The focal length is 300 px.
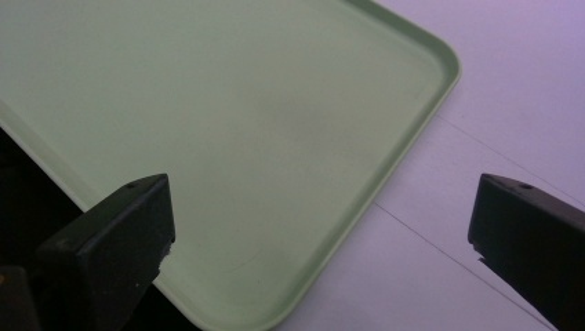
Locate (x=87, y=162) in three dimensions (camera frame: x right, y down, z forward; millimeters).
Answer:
(-128, -3, 187)

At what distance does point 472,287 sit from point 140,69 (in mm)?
267

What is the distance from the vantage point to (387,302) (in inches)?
6.53

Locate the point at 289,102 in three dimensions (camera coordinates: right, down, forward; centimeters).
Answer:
(-0.2, -4.7, 22.3)

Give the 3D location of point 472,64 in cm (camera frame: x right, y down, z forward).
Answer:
(15.6, -8.8, 25.6)

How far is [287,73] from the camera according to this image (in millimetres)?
235

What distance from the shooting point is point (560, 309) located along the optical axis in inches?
2.76

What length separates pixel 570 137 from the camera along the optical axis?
8.97 inches

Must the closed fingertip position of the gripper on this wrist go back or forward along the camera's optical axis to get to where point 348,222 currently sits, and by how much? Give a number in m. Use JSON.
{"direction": "forward", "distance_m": 0.068}

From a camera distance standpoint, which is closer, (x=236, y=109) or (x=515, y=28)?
(x=236, y=109)

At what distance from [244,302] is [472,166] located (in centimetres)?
17.7

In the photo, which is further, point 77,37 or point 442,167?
point 77,37

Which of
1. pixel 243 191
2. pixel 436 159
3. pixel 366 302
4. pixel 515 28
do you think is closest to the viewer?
pixel 366 302

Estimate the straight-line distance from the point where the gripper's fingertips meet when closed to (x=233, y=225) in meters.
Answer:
0.084

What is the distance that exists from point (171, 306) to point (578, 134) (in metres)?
0.309

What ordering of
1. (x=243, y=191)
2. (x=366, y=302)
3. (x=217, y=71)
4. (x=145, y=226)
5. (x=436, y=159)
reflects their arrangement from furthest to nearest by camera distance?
(x=217, y=71), (x=436, y=159), (x=243, y=191), (x=366, y=302), (x=145, y=226)

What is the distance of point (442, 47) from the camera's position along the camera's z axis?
0.249 m

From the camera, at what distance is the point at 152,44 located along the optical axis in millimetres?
236

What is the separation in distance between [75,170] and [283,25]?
0.636 ft

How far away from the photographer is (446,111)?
0.757ft

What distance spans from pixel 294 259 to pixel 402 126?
0.124m

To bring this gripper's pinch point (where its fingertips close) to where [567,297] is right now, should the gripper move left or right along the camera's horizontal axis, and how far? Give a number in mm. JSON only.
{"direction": "right", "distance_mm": 54}

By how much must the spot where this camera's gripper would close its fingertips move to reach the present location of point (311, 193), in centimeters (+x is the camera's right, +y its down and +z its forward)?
(0.4, 0.9, 7.9)

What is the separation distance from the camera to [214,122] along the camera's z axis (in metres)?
0.210

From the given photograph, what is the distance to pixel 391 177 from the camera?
201 millimetres

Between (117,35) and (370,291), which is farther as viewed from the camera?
(117,35)

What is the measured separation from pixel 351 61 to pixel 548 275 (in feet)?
0.679
